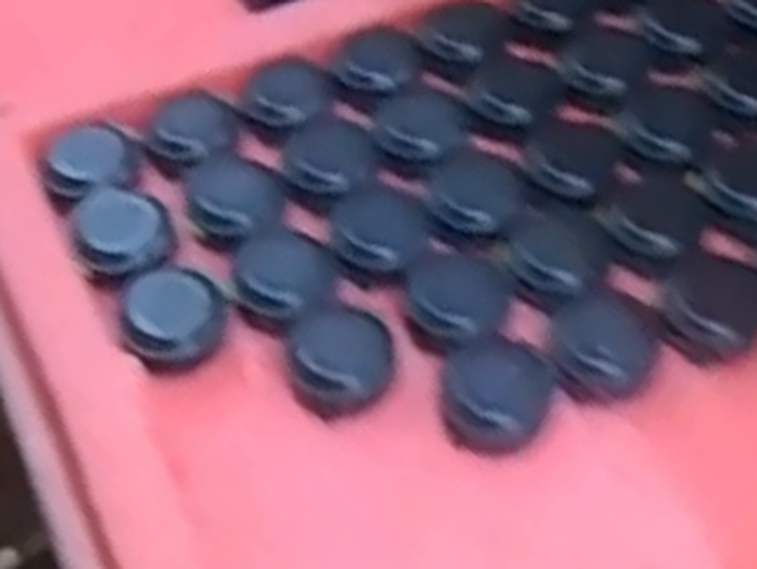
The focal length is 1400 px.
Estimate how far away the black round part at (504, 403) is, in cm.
36.0
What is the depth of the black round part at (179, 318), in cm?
37.7
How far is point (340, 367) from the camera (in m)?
0.362
